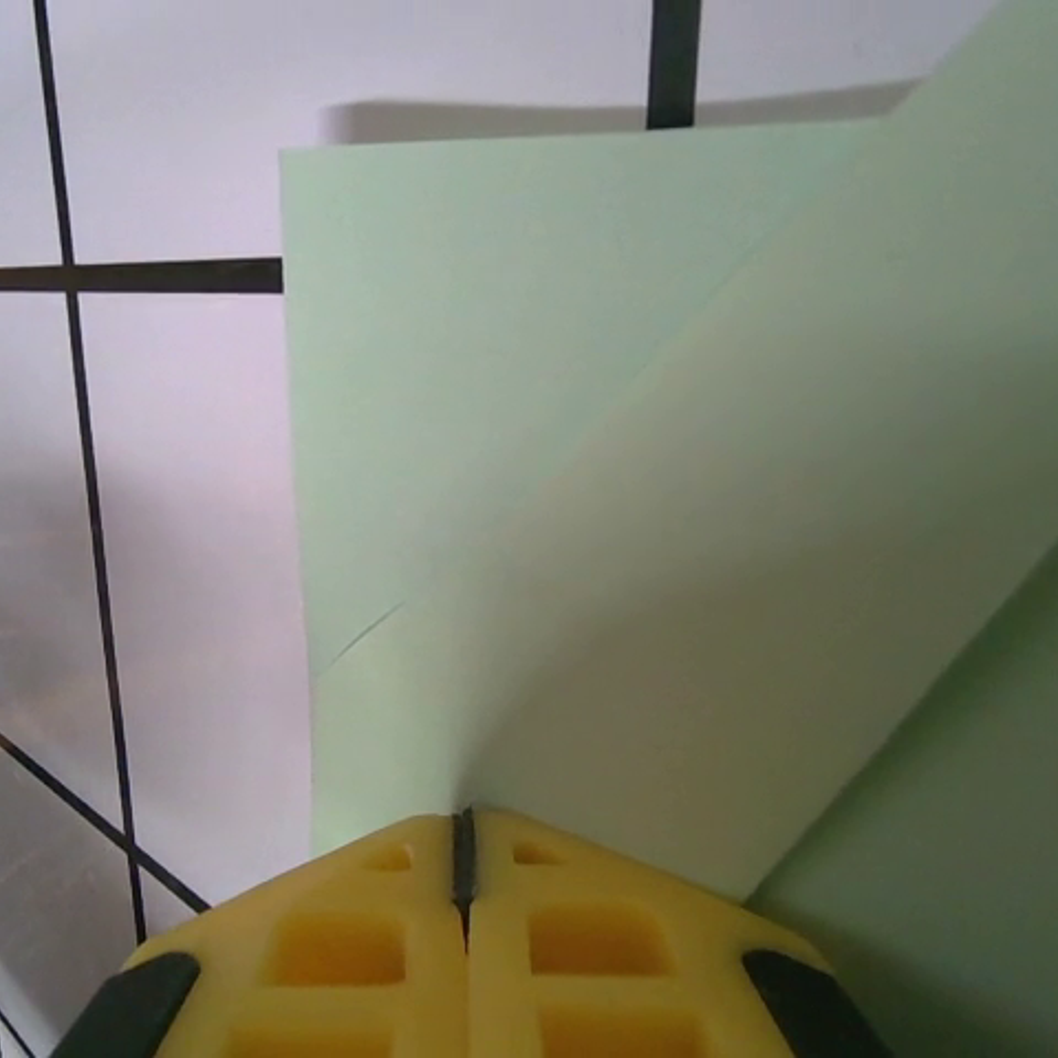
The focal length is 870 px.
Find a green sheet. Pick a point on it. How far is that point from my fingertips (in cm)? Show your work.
Where the fingertips would meet: at (468, 859), depth ≈ 9.3 cm
Green sheet: at (666, 660), depth ≈ 7.5 cm
Ahead = object depth − fingertip depth = 7.5 − 9.3 = -1.8 cm
Right of the fingertips ≈ 1.7 cm
Down from the fingertips ≈ -2.4 cm
Straight-line distance = √(ahead² + right² + down²) = √((-1.8)² + 1.7² + (-2.4)²) = 3.4 cm
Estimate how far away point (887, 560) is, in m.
0.06
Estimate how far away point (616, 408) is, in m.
0.07
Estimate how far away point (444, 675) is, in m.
0.09
